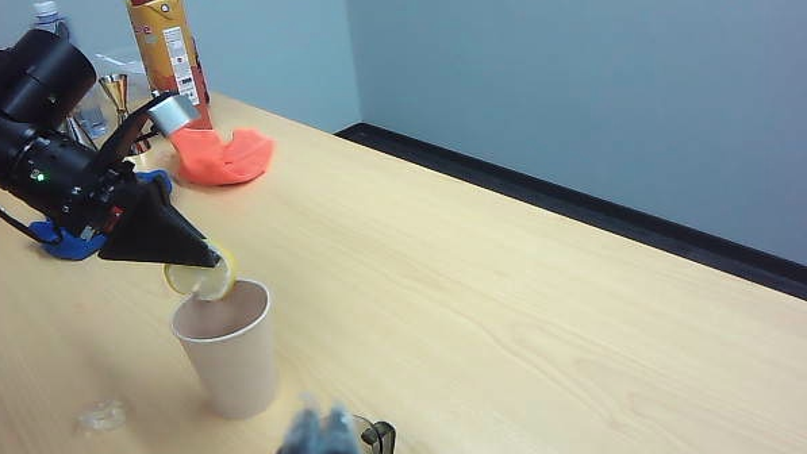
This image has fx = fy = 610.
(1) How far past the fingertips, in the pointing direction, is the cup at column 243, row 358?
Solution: Looks like 26.4 cm.
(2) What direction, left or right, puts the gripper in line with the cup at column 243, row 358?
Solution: Left, I think.
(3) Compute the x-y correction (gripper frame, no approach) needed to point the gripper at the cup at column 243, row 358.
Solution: It's 10.2 cm to the left and 27.7 cm down.
